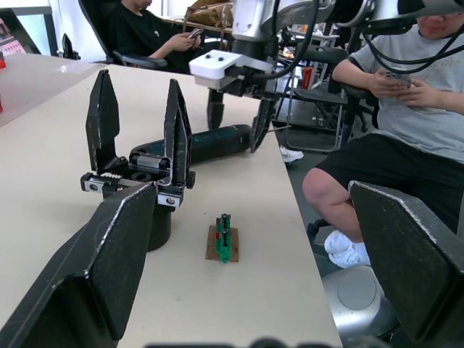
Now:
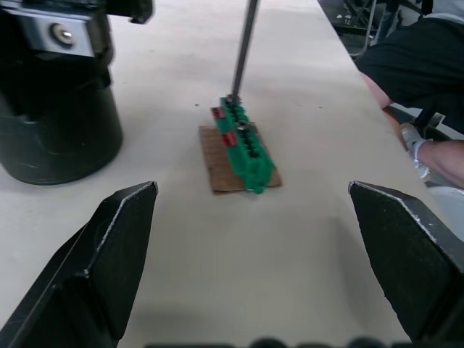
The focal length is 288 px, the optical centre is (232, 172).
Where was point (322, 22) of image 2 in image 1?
[279, 157]
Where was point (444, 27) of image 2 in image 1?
[384, 142]
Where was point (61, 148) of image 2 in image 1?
[149, 236]
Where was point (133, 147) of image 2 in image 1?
[173, 235]
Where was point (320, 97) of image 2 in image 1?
[270, 210]
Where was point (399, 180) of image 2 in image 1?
[302, 257]
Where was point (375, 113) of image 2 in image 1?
[298, 220]
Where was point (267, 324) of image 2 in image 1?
[233, 312]
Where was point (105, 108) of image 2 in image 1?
[167, 218]
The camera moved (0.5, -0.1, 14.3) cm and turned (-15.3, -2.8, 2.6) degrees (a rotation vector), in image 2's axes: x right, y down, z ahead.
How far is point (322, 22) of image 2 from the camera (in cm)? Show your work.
Same point in image 1: (279, 157)
Lens distortion: small
Without the rotation = (279, 157) rotated by (15.3, 2.8, -2.6) degrees = (294, 74)
Shift in y = 74 - 22 = 52 px
Pixels from centre = 74 - 172 = -98 px
Depth = (focal length * move down - pixels from centre * move ahead) / shift = (288 * (-0.1) - (-98) * 14.3) / 52 = (-28.8 - (-1401.4)) / 52 = 1372.6 / 52 = 26.4 cm
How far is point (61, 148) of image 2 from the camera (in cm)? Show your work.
Same point in image 1: (149, 236)
Lens distortion: small
Without the rotation = (149, 236) rotated by (15.3, 2.8, -2.6) degrees = (167, 161)
Shift in x = 167 - 61 = 106 px
Pixels from centre = 167 - 232 = -65 px
Depth = (focal length * move right - pixels from centre * move ahead) / shift = (288 * 0.5 - (-65) * 14.3) / 106 = (144 - (-929.5)) / 106 = 1073.5 / 106 = 10.1 cm
